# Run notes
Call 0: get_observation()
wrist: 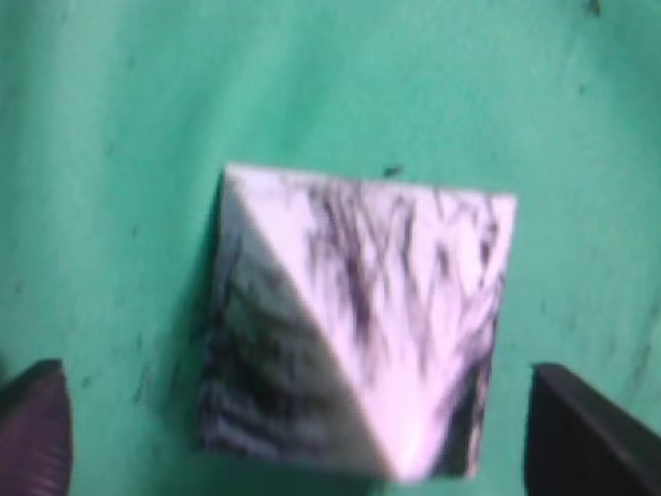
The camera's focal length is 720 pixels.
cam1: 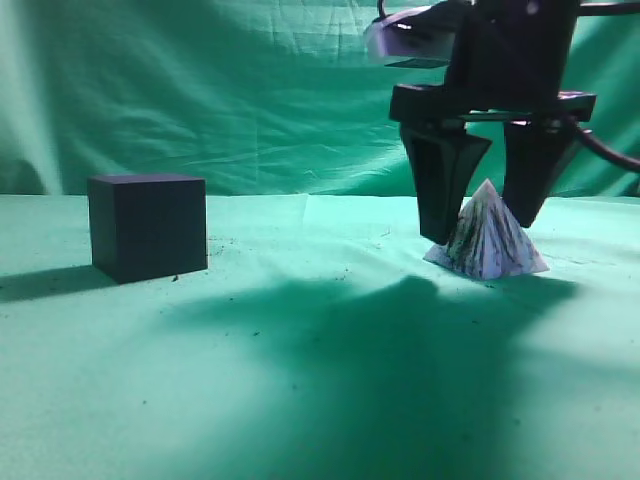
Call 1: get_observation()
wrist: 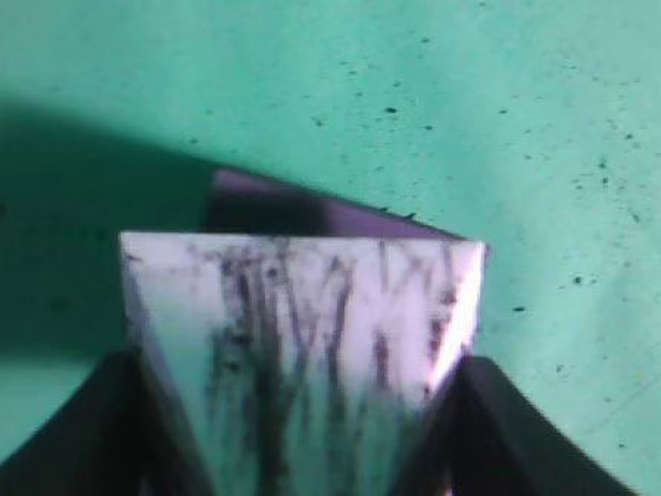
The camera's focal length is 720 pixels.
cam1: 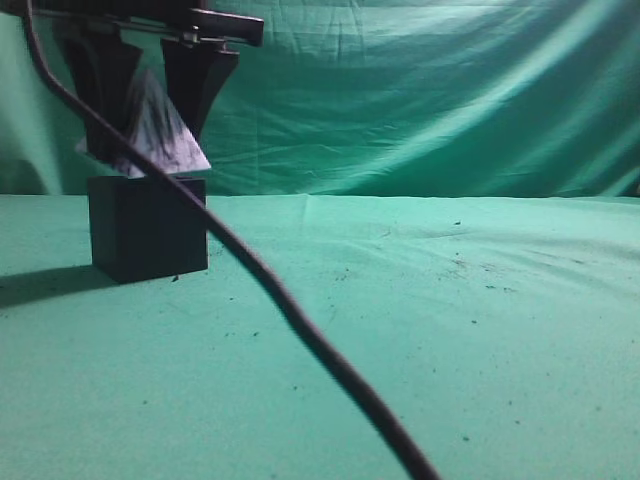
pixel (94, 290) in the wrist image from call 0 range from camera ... 6.1 inches
